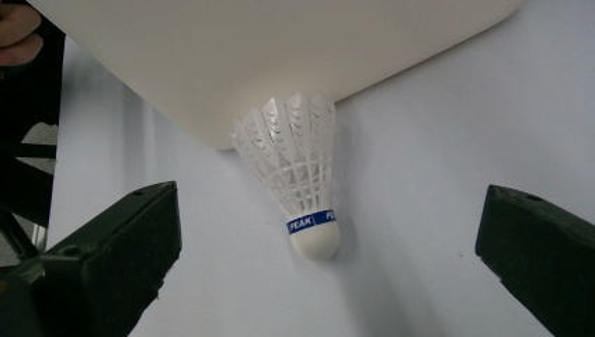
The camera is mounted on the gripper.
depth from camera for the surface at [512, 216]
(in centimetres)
7.5 centimetres
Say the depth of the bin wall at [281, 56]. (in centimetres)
15.3 centimetres
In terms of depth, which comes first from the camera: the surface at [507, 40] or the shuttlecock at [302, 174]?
the shuttlecock at [302, 174]
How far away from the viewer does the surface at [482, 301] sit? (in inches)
5.3 inches
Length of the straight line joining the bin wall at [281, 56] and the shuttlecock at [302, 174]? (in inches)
2.4 inches
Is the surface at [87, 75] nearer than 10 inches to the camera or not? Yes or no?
no
